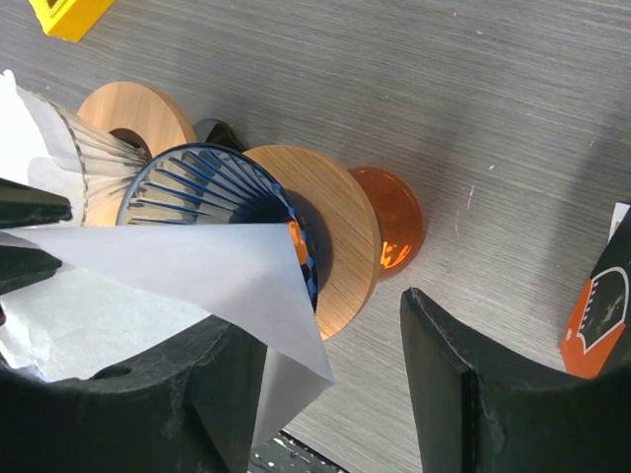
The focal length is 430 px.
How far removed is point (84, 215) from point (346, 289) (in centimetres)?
15.8

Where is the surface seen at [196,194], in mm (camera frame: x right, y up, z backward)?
(-51, 18, -189)

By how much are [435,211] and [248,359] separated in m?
0.23

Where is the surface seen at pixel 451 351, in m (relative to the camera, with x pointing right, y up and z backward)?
(0.028, -0.023, -0.084)

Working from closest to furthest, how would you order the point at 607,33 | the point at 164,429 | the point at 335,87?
the point at 164,429 → the point at 607,33 → the point at 335,87

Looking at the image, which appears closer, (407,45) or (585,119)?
(585,119)

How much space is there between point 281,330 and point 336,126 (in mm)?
244

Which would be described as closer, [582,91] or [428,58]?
[582,91]

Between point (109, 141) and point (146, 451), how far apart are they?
0.26 m

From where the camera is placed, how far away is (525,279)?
0.29 metres

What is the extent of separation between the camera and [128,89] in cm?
29.9

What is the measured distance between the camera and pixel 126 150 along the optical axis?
293 millimetres

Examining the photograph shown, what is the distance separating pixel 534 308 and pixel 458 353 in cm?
24.7

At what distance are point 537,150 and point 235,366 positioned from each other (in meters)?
0.26

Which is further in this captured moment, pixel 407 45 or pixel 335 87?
pixel 335 87

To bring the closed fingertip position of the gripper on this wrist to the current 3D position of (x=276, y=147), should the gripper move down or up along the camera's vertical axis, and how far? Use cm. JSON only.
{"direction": "up", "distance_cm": 6.2}

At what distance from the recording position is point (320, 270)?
7.91 inches

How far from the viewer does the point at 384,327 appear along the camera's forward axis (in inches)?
13.57

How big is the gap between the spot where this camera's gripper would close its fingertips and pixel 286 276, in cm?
1.8

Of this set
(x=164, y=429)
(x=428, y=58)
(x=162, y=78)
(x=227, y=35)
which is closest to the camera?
(x=164, y=429)

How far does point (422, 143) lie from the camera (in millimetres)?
310

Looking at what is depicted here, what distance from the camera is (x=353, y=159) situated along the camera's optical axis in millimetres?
336

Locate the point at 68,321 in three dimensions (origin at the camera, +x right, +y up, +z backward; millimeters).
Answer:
(-86, -30, -153)

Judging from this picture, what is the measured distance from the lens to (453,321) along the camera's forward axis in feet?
0.34

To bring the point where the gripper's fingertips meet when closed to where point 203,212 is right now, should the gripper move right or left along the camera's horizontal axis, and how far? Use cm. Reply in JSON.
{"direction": "left", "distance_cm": 5.8}

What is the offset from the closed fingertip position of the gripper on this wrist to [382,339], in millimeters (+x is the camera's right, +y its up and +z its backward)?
(48, -65, -199)

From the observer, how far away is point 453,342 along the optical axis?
0.291ft
